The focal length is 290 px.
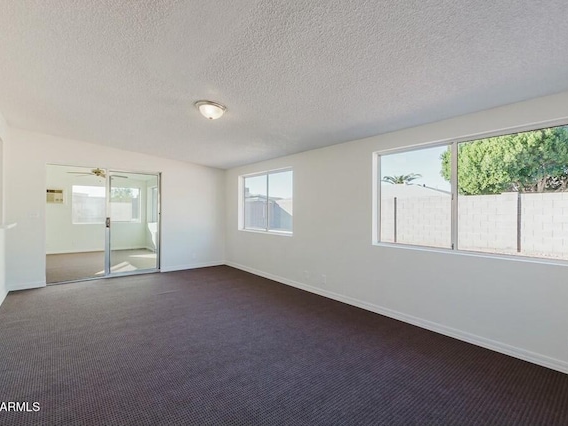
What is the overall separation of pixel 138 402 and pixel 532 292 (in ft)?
10.7

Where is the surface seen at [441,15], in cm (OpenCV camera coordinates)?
(92, -115, 168)

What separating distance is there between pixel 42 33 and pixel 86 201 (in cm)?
687

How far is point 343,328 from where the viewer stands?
127 inches

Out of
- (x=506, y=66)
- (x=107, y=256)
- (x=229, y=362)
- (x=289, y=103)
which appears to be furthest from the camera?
(x=107, y=256)

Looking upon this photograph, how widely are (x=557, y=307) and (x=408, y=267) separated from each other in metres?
1.30

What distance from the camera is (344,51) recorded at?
6.85 ft

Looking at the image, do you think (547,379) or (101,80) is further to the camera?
(101,80)

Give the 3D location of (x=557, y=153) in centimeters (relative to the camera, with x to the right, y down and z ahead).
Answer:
(238, -52, 251)

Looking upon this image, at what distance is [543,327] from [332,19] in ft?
9.77

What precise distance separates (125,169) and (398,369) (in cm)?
560

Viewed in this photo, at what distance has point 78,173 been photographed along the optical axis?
7.69 meters

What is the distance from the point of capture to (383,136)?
3.67 metres

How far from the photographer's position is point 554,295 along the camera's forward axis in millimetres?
2415

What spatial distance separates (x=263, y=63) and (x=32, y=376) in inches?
120

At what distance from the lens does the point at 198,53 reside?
7.54 ft

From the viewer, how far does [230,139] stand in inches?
175

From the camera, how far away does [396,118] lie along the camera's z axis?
124 inches

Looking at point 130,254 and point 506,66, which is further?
point 130,254

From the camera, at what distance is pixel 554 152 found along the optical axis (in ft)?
8.29

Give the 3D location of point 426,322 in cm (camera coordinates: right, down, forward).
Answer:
(159, 122, 323)

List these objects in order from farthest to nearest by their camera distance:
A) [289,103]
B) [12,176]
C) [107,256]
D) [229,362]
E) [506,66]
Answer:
[107,256], [12,176], [289,103], [229,362], [506,66]

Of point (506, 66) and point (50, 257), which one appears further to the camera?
point (50, 257)
